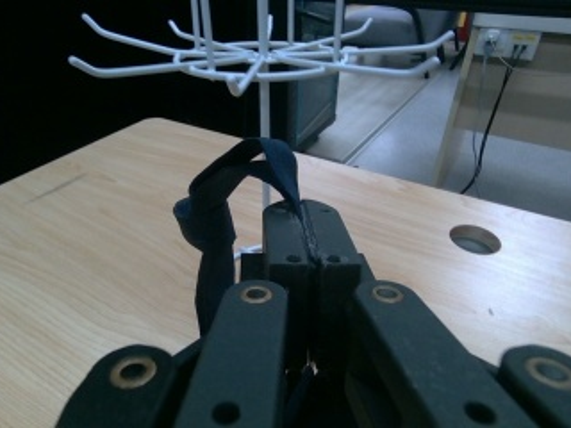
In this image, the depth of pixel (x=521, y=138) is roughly 1.349 m.
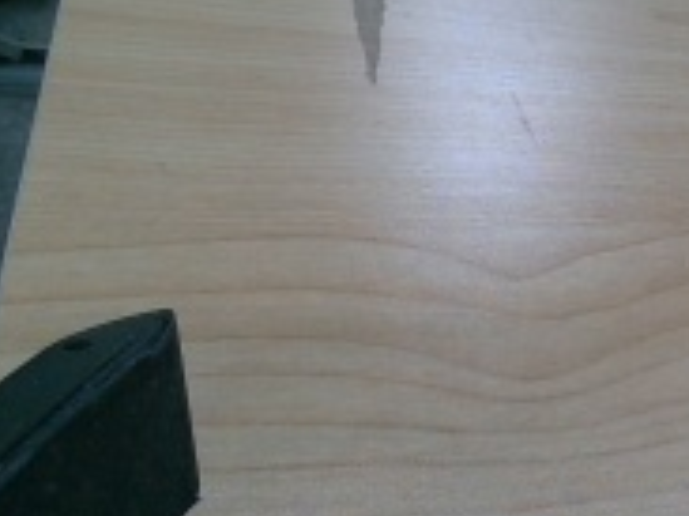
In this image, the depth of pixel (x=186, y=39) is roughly 0.208 m.
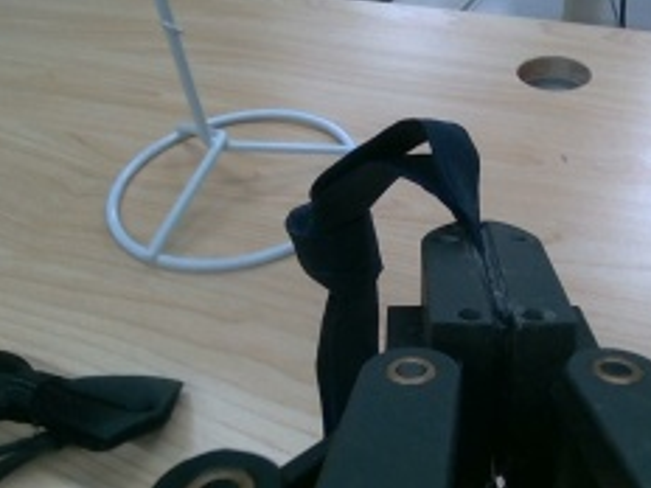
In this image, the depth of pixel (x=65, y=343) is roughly 0.276 m.
